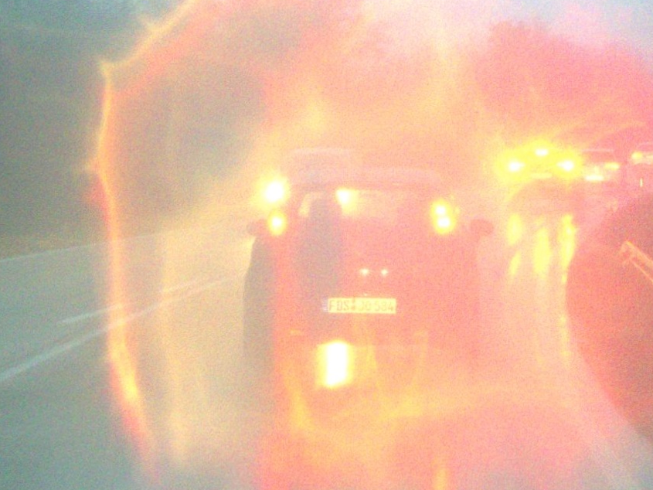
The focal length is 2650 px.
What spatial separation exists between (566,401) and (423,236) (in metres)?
1.90

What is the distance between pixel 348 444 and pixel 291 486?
0.47 m

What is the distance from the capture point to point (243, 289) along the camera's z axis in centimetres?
1732

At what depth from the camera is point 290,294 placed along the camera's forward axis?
17333mm

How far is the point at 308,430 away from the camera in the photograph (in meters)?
17.4

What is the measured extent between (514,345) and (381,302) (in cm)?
91

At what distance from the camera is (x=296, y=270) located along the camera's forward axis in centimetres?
1735

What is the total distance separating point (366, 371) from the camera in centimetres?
1729

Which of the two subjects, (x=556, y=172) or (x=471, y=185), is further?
(x=556, y=172)

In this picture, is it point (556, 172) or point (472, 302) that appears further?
point (556, 172)

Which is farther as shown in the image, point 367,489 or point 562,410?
point 367,489

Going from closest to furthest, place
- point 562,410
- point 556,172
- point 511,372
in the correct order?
point 562,410 < point 511,372 < point 556,172

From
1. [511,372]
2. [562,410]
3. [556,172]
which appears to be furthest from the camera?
[556,172]

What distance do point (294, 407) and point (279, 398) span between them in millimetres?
146

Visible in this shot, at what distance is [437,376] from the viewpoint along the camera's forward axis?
17272 millimetres

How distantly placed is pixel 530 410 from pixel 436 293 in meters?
0.97

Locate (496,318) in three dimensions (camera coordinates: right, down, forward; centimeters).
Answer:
(111, 48, 1720)

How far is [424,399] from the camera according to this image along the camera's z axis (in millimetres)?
17320

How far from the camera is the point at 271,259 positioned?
57.2 ft

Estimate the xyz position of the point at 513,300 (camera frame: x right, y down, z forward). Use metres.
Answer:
(1.23, 0.36, 17.37)

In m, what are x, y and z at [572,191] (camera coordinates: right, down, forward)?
(6.03, -1.30, 64.93)

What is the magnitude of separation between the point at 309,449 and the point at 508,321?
155 cm

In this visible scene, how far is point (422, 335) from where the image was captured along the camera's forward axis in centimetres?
1735
